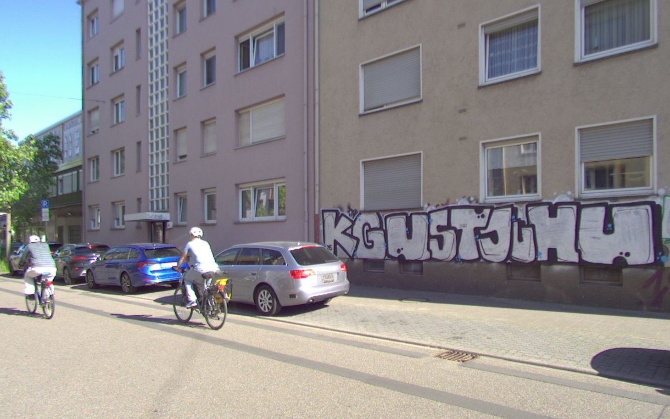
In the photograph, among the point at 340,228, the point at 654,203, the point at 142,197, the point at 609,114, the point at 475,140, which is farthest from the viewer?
the point at 142,197

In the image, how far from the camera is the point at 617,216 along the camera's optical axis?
8.92 m

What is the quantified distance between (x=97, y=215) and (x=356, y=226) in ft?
66.2

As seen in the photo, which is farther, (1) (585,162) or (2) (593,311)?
(1) (585,162)

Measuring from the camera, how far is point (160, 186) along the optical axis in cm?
2176

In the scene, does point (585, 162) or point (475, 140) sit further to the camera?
point (475, 140)

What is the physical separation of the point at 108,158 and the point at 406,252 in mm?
19937

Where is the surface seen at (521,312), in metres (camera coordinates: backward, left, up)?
(-8.75, -3.61, -1.95)

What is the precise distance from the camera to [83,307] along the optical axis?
11304 millimetres

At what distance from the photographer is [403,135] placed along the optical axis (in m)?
12.4

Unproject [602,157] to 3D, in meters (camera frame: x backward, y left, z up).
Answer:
(-9.24, -5.42, 1.03)

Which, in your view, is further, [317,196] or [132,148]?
[132,148]

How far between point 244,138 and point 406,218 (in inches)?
316

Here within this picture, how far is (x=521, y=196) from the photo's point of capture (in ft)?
33.8

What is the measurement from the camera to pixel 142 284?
13.2m

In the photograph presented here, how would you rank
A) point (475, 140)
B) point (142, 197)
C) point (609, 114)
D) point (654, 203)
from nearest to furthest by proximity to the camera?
point (654, 203)
point (609, 114)
point (475, 140)
point (142, 197)

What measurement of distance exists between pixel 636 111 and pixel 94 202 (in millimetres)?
26775

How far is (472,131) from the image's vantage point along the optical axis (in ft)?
36.4

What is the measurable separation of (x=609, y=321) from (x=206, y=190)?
15.5 meters

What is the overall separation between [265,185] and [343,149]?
153 inches

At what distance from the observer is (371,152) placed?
13.1 meters

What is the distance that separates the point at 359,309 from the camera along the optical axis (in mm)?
9659

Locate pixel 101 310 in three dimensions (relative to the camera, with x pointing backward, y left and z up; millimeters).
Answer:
(-10600, 5411, -2287)
